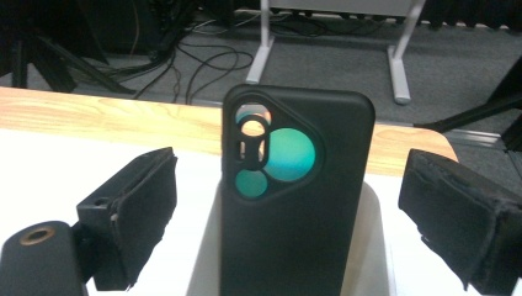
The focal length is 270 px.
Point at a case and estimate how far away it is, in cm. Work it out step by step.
Pixel: (296, 204)
Opposite edges: (222, 189), (360, 191)
Apparent size = sqrt((360 - 222)**2 + (191 - 189)**2) = 138 px
Real size ~ 7.4 cm
Distance = focal length * real size / apparent size = 270 * 7.4 / 138 = 14.5 cm
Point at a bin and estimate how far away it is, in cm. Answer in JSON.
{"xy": [376, 237], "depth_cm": 14.9}
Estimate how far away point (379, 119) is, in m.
1.256
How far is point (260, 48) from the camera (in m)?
1.569
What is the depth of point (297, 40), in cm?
169.7
